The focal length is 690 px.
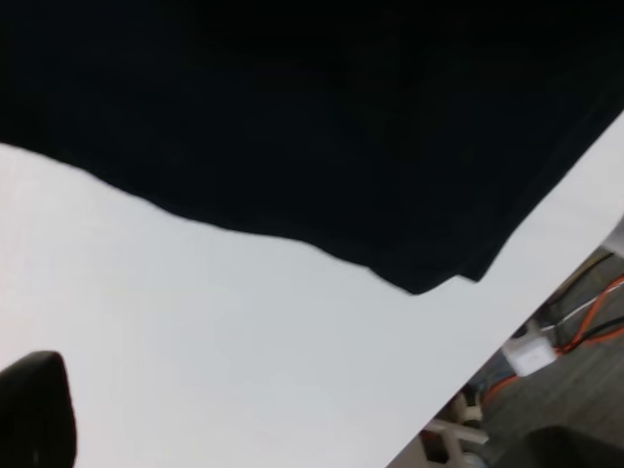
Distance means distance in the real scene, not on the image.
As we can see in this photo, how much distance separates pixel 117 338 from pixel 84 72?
0.109 meters

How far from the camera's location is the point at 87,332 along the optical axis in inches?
10.51

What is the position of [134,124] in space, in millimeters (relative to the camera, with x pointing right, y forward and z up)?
(-54, 215, 34)

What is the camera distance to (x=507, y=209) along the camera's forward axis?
255 mm

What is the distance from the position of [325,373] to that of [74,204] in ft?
0.429

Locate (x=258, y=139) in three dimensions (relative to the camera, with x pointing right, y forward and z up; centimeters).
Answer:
(-1.7, 22.0, 3.0)

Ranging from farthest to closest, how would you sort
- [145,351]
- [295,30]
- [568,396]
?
[568,396]
[145,351]
[295,30]

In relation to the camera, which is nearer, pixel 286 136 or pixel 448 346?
pixel 286 136

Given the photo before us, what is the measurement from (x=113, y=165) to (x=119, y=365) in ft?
0.310

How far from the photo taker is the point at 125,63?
205mm

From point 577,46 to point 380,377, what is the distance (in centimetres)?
16.3

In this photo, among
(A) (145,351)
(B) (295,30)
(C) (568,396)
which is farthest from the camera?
(C) (568,396)

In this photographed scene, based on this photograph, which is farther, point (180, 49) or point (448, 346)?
point (448, 346)

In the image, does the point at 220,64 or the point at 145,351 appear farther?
the point at 145,351

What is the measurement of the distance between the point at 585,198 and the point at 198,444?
197mm

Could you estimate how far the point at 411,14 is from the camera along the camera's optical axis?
199 millimetres

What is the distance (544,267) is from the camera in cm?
28.2

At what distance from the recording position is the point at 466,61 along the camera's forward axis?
0.211m

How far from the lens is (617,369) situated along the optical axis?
44.63 inches

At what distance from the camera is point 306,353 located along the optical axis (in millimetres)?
292

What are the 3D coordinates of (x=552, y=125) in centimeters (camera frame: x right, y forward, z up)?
(8.1, 23.5, 3.7)

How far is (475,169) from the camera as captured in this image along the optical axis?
0.792ft

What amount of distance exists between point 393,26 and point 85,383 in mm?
185
